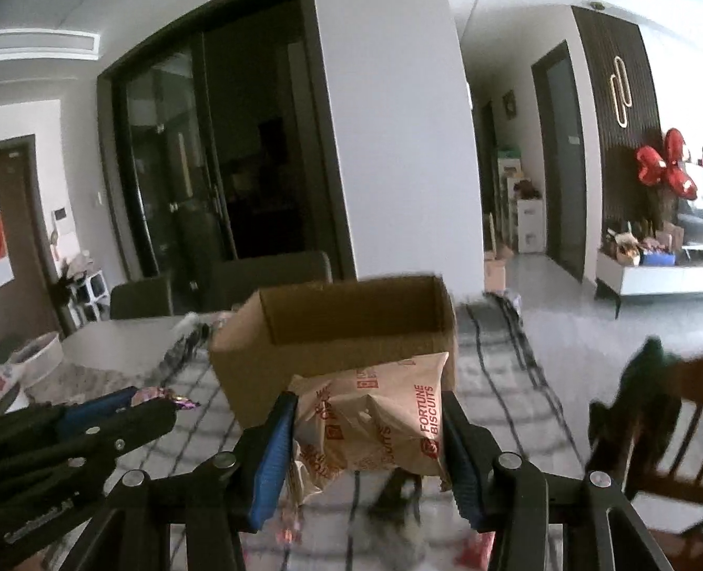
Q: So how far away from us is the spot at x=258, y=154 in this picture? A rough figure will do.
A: Approx. 1.6 m
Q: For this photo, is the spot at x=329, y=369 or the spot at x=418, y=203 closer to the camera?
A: The spot at x=329, y=369
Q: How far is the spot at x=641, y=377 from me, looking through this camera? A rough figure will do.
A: Approx. 0.3 m
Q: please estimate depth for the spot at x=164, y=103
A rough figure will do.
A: Approx. 1.5 m
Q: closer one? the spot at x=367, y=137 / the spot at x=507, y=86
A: The spot at x=367, y=137
